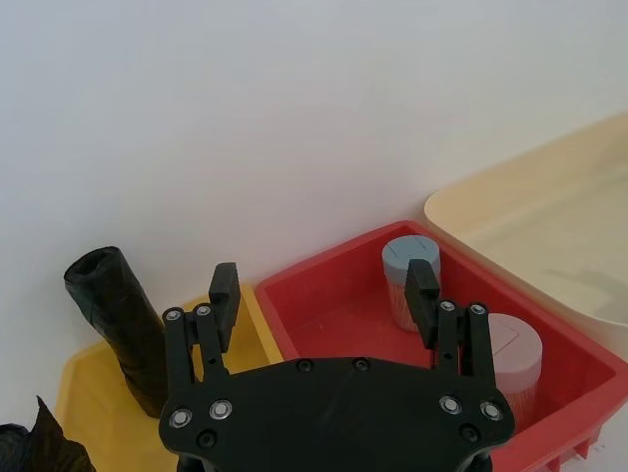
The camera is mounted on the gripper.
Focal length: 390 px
(1) Am I right that the spot at (124, 122) is closer to the camera than the spot at (265, 377), or not?
Solution: No
(2) distance from camera to the spot at (365, 228) in m? Reply in plain English.
Solution: The depth of the spot at (365, 228) is 0.42 m.
(3) How far off is the spot at (598, 403) from whoever took this picture in m? Reply in plain English.
Solution: Along the camera's viewing axis, the spot at (598, 403) is 0.22 m out.
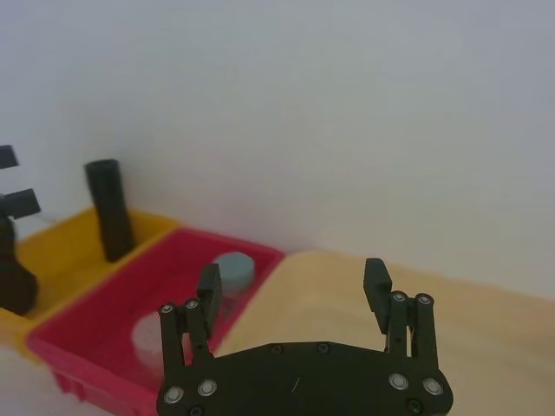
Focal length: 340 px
(4) Am I right that the spot at (199, 373) is closer to the camera than the spot at (324, 46), or not?
Solution: Yes
(5) distance from camera to the spot at (512, 400) in m? Reply in plain English.
Solution: The depth of the spot at (512, 400) is 0.33 m.
(6) How far off is the spot at (90, 139) from whoever took this picture in m? Reply in plain English.
Solution: Along the camera's viewing axis, the spot at (90, 139) is 0.54 m out.
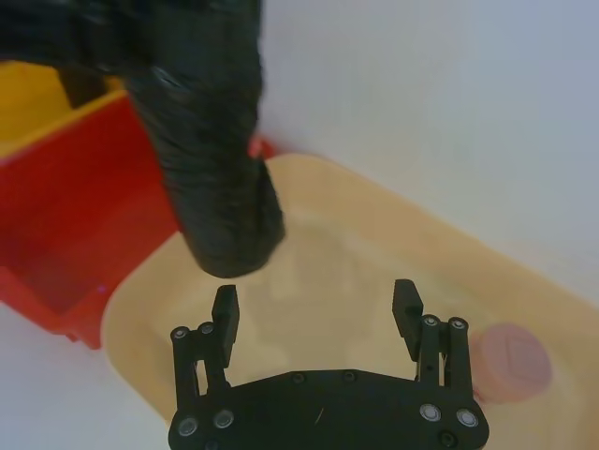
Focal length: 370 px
(7) distance from camera to the spot at (517, 420) in m? Reply in plain English.
Solution: The depth of the spot at (517, 420) is 0.29 m.
(8) How far off is the spot at (496, 201) from whoever took this picture in m? Reply in plain English.
Solution: Along the camera's viewing axis, the spot at (496, 201) is 0.27 m out.
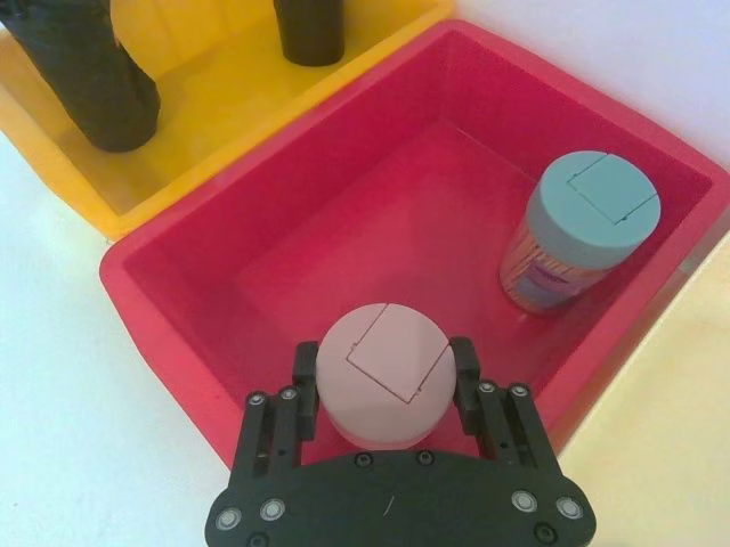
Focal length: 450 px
(9) distance from camera to the spot at (132, 364) in m? Reply in plain English.
Solution: The depth of the spot at (132, 364) is 0.24 m.
(10) How far off is the spot at (667, 236) from whoever took this picture in m? Reply in plain English.
Solution: Along the camera's viewing axis, the spot at (667, 236) is 0.19 m out.
